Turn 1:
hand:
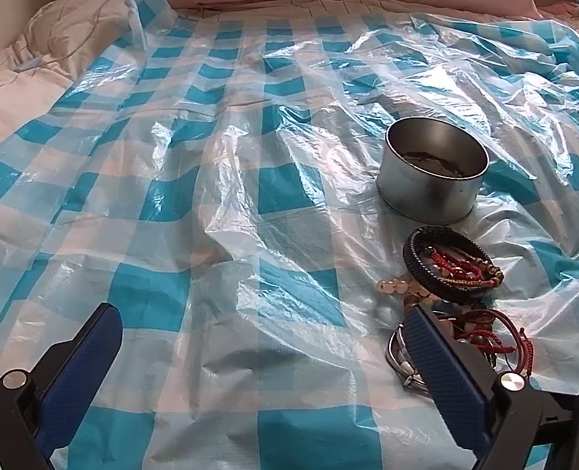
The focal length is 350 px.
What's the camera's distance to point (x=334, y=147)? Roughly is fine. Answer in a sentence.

The range from the camera to point (x=334, y=147) is 0.35 metres.

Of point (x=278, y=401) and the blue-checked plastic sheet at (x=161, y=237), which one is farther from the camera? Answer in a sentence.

Between the blue-checked plastic sheet at (x=161, y=237) and point (x=278, y=401), the more distant from the lens is the blue-checked plastic sheet at (x=161, y=237).

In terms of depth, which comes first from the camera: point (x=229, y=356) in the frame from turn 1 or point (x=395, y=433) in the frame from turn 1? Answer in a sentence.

Comparing point (x=229, y=356) in the frame from turn 1 with point (x=395, y=433) in the frame from turn 1, the nearer to the camera is point (x=395, y=433) in the frame from turn 1.

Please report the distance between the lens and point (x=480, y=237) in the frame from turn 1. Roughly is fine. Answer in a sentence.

The distance between the lens and point (x=480, y=237) in the frame from turn 1 is 0.26 metres.

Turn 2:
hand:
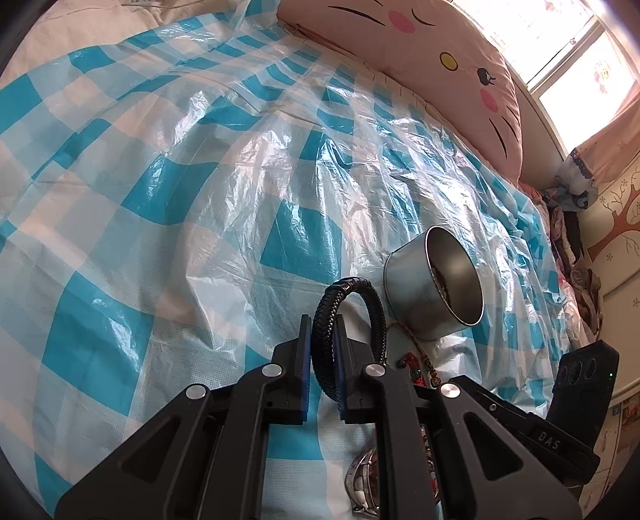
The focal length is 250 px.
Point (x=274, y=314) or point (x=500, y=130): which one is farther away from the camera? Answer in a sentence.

Depth comparison of point (x=274, y=314) and point (x=500, y=130): the farther is point (x=500, y=130).

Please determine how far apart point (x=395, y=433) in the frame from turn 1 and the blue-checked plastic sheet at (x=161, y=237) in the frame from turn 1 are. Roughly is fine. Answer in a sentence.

The straight-line distance between point (x=395, y=433) in the frame from turn 1 and the blue-checked plastic sheet at (x=161, y=237) in the frame from turn 1 is 0.22 metres.

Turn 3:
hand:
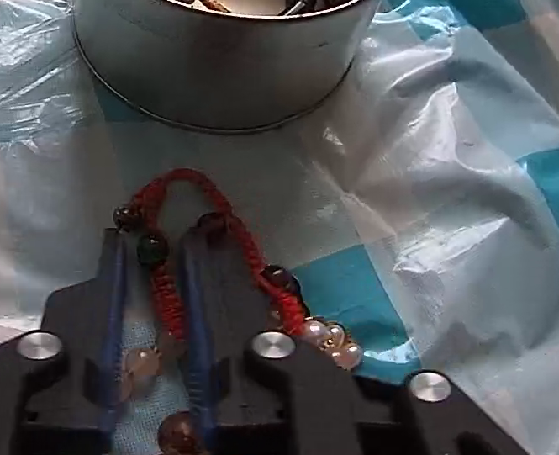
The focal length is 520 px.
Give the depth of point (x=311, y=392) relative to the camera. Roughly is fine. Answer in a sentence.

Point (x=311, y=392) has a depth from the camera of 0.08 metres.

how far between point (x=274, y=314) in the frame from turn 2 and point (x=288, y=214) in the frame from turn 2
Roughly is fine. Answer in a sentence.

As the crow flies, point (x=274, y=314) in the frame from turn 2 to point (x=288, y=214) in the frame from turn 2 is 0.07 metres.

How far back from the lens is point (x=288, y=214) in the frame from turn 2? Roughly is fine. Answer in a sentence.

From the lens, point (x=288, y=214) in the frame from turn 2 is about 0.17 metres away.

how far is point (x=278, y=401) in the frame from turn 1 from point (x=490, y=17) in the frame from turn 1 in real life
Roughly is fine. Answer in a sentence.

The direct distance between point (x=490, y=17) in the frame from turn 1 and point (x=278, y=401) in the frame from turn 1 works out to 0.99 metres.

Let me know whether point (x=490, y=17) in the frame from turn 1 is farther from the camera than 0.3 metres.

Yes.

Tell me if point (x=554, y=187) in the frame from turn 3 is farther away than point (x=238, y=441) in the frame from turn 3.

Yes.

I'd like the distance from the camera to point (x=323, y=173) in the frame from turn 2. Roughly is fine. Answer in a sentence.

The distance between the camera and point (x=323, y=173) in the frame from turn 2 comes out to 0.21 metres.

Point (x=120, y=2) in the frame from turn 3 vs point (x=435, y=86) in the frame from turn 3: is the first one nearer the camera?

Yes.

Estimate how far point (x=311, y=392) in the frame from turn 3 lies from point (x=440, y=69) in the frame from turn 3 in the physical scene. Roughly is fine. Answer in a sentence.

Between point (x=440, y=69) in the frame from turn 3 and point (x=311, y=392) in the frame from turn 3, the distance is 0.13 metres.

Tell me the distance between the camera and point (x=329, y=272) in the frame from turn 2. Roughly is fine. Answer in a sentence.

Point (x=329, y=272) in the frame from turn 2 sits 0.17 metres from the camera.

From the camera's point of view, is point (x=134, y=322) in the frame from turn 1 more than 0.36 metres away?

No.

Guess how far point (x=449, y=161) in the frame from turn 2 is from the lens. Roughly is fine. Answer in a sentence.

The estimated depth of point (x=449, y=161) in the frame from turn 2 from the camera is 0.48 metres.

